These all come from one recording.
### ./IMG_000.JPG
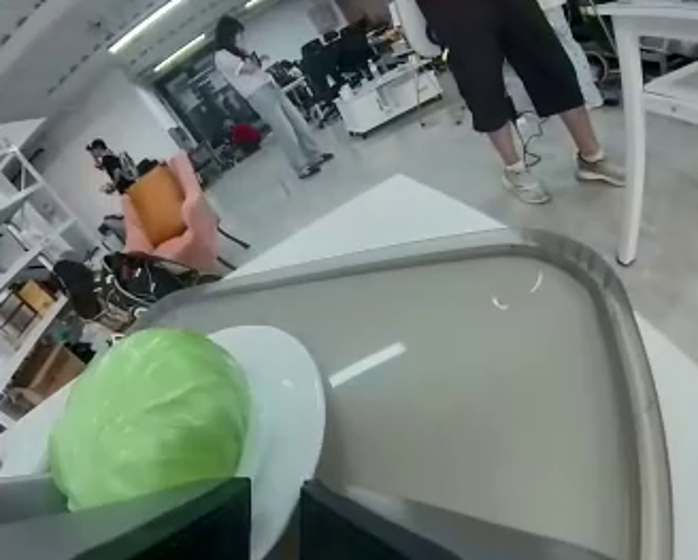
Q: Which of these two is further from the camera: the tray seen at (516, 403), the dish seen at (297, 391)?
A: Probably the dish.
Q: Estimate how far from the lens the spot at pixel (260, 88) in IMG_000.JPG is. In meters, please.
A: It's 2.51 m away.
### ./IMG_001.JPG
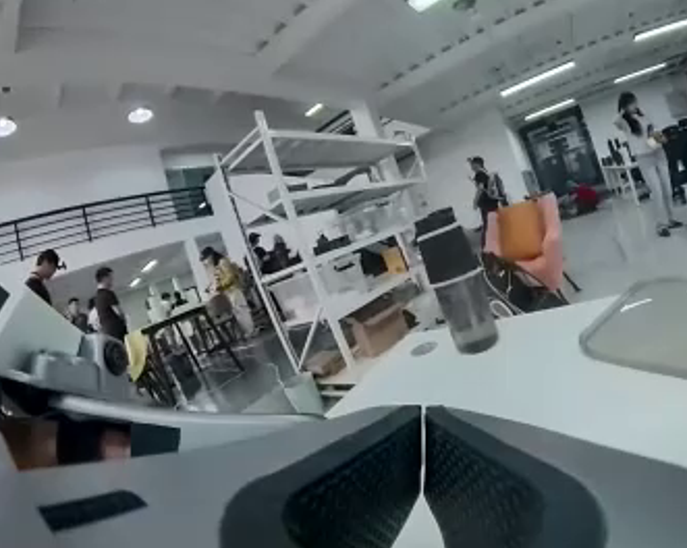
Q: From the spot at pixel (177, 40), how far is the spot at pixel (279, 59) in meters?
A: 0.84 m or so.
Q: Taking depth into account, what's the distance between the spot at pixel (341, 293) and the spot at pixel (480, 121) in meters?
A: I'd say 4.51 m.
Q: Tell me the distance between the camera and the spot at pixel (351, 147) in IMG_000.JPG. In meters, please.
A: 3.13 m or so.
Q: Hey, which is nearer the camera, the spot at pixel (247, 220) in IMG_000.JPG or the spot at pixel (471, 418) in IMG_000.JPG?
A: The spot at pixel (471, 418) in IMG_000.JPG is nearer the lens.
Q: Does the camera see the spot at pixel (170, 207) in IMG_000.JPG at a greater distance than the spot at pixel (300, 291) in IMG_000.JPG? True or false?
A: True.
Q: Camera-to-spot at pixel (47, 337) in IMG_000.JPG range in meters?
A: Looks like 1.55 m.
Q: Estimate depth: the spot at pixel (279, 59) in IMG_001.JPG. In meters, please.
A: It's about 2.38 m away.
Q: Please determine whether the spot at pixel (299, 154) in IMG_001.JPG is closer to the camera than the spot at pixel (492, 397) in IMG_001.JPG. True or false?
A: False.
